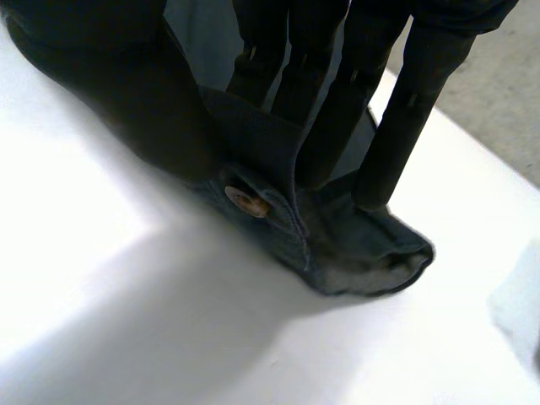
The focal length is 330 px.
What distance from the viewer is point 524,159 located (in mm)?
527

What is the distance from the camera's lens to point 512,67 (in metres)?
0.498

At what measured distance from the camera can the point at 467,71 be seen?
1.756 ft

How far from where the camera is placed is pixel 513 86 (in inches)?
19.90

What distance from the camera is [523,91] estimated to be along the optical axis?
50.0 cm

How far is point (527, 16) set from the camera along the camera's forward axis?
468 mm

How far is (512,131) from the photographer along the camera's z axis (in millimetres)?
526

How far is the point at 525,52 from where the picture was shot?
19.04 inches

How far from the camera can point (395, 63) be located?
1.943 feet
